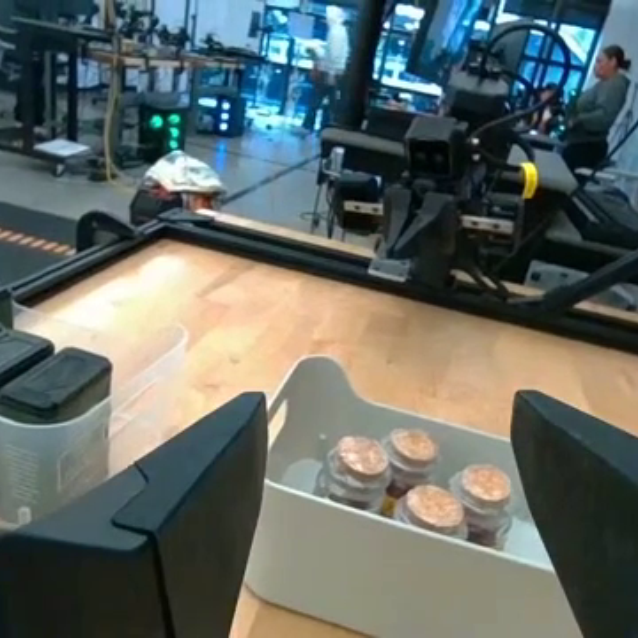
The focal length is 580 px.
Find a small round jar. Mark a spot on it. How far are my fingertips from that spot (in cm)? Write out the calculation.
Where the fingertips would meet: pixel (384, 425), depth ≈ 11.0 cm
Small round jar: pixel (429, 511), depth ≈ 28.9 cm
Ahead = object depth − fingertip depth = 28.9 − 11.0 = 17.9 cm
Right of the fingertips ≈ 4.0 cm
Down from the fingertips ≈ 7.5 cm
Distance = √(ahead² + right² + down²) = √(17.9² + 4.0² + 7.5²) = 19.8 cm
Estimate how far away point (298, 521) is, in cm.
26.7
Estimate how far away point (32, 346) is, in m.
0.310
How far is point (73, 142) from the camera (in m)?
4.439
